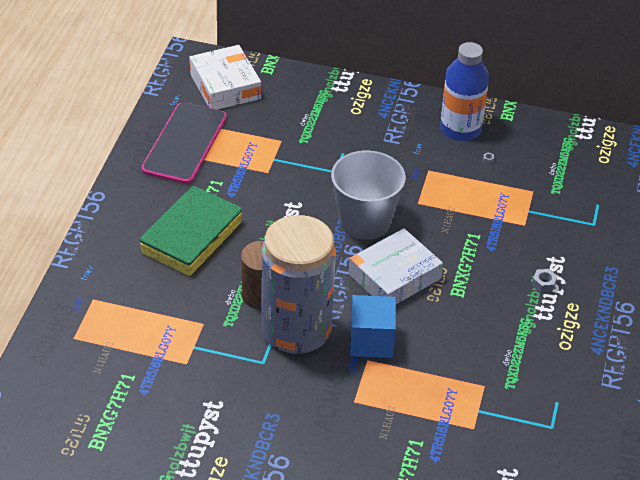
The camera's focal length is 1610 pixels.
Give me the depth of the nut at column 544, row 285. Use cm. No need to be exact. Use a full sentence.
The nut at column 544, row 285 appears at a camera distance of 191 cm.
Roughly how far is the nut at column 544, row 285 from the box at column 225, row 77 in the actual scene? Use cm. No need to be exact. Use a full sentence.
The actual distance between the nut at column 544, row 285 and the box at column 225, row 77 is close to 52 cm.
Quick one: depth of the box at column 225, row 77? Use cm. No need to be exact. Use a full sentence.
The estimated depth of the box at column 225, row 77 from the camera is 213 cm.
Depth of the point at column 253, row 79 from the viewer? Use cm. No need to be exact. Use a full sentence.
The camera sees the point at column 253, row 79 at a depth of 213 cm.
How far off is the point at column 268, row 266 from whoever took this picture? Use cm. No need to be exact. Use a full sentence.
From where the picture was taken, the point at column 268, row 266 is about 175 cm away.
Distance of the sponge at column 191, row 230 from the lens? Use cm. No need to be exact. Use a full sentence.
The sponge at column 191, row 230 has a depth from the camera of 194 cm.
which of the point at column 381, row 78 and the point at column 120, row 334 does the camera see from farther away
Use a full sentence.
In terms of distance to the camera, between the point at column 381, row 78 and the point at column 120, row 334 the larger belongs to the point at column 381, row 78.
What is the depth value of the point at column 353, row 269? Use cm. No need to be exact. Use a full sentence.
The depth of the point at column 353, row 269 is 191 cm.
